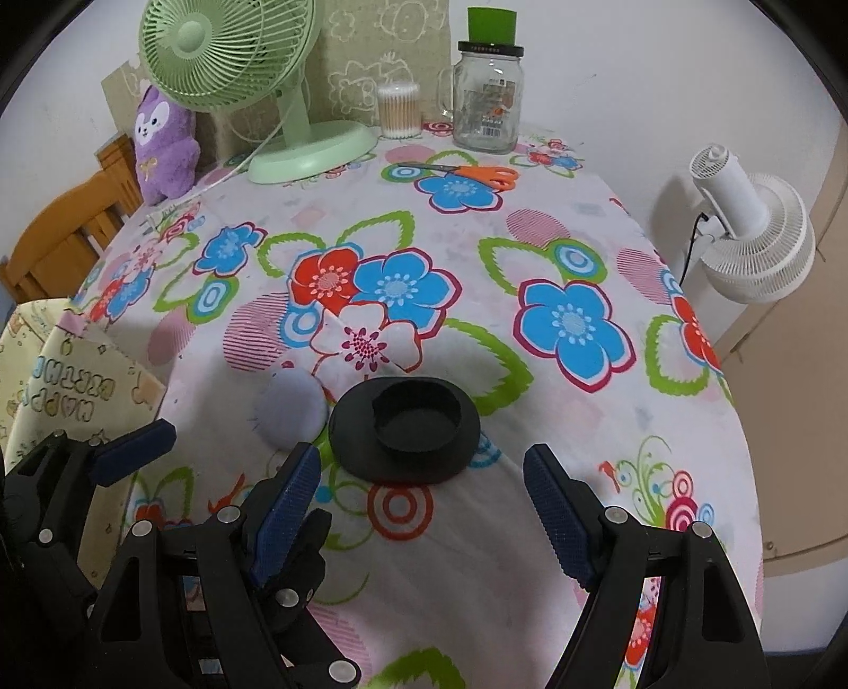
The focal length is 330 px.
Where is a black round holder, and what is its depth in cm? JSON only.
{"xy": [411, 431], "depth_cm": 14.1}
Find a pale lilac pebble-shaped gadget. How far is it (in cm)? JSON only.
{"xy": [292, 403], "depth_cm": 15.5}
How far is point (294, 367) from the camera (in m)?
0.175
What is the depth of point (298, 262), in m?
0.224
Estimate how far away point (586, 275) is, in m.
0.207
